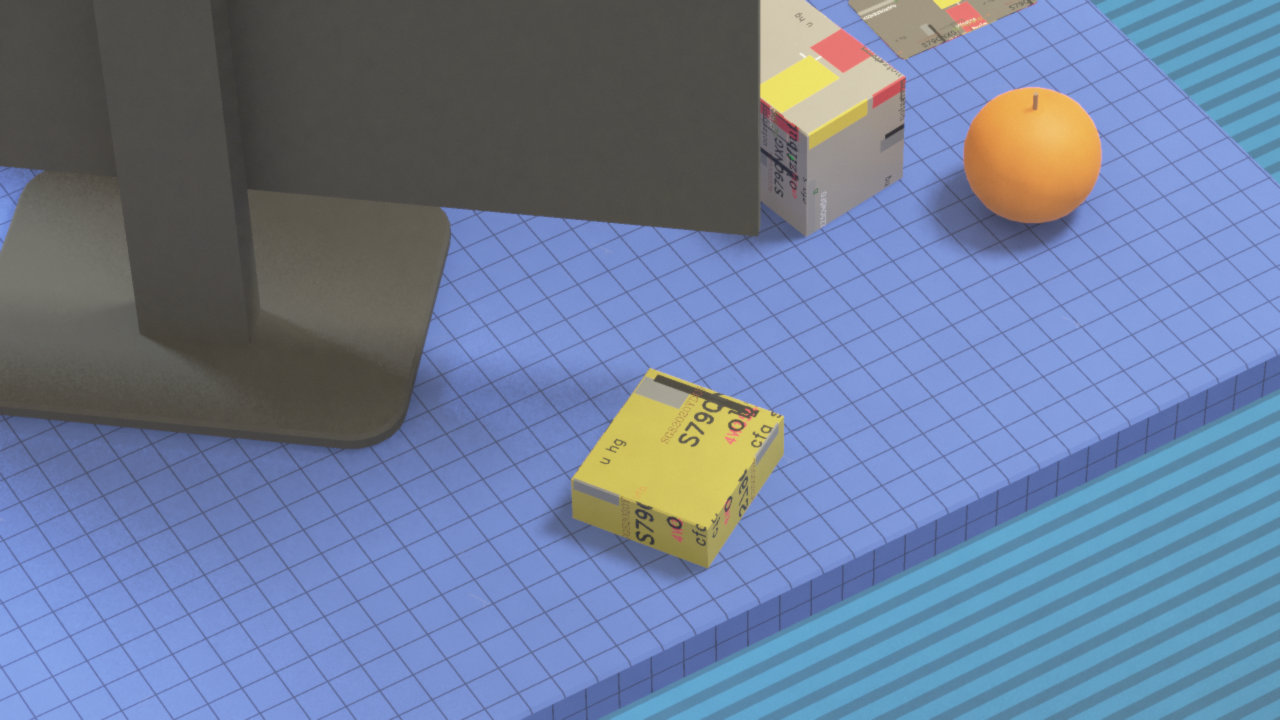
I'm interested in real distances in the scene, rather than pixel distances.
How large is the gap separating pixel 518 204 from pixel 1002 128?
254 mm

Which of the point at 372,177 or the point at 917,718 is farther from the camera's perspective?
the point at 917,718

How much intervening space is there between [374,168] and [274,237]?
5.13 inches

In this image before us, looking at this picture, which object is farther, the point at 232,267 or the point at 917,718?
the point at 917,718

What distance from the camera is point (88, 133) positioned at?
218.3 centimetres

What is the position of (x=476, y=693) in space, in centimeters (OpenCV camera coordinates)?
(-7.4, 15.2, 209.1)

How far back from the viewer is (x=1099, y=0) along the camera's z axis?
140.27 inches

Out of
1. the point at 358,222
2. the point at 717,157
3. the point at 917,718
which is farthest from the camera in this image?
the point at 917,718

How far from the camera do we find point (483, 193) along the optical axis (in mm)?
2172

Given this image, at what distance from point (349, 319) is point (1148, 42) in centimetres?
140.9

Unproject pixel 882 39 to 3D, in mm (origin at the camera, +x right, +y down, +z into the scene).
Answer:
(126, -167, 2391)

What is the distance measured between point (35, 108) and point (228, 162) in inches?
4.05

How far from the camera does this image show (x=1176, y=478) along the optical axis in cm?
321.5

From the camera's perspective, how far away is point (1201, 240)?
2284 mm

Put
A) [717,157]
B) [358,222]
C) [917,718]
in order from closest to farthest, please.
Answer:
[717,157]
[358,222]
[917,718]

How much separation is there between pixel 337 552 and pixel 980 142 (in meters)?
0.384

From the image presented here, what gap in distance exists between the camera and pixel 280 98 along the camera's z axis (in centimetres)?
214.7

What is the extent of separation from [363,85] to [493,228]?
187 millimetres

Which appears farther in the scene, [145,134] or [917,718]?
[917,718]

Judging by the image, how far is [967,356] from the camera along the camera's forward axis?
87.88 inches

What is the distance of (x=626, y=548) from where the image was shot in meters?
2.150

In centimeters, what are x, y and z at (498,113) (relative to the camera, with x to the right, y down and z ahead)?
(-6.6, -11.5, 213.2)

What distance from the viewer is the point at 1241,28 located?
11.606ft
